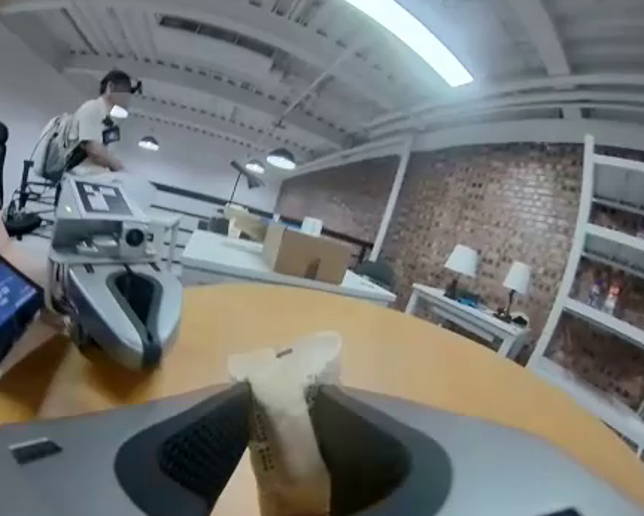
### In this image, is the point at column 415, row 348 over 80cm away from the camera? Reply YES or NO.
NO.

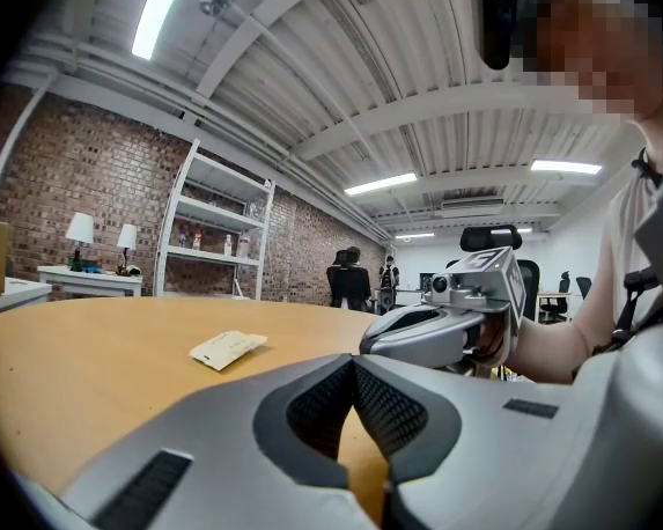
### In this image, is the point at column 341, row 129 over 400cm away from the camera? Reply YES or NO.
NO.

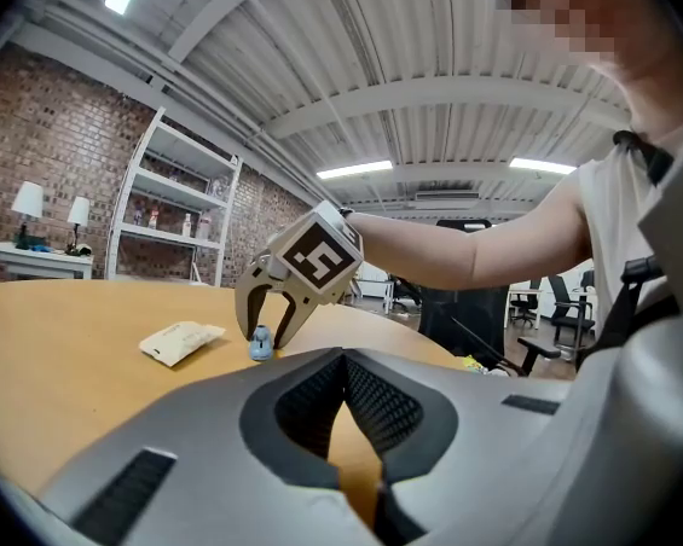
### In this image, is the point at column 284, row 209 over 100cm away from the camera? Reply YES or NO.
YES.

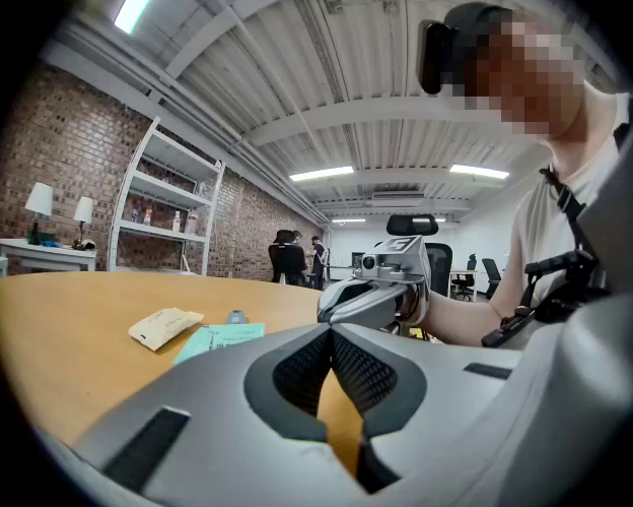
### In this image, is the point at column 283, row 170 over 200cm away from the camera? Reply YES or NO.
YES.

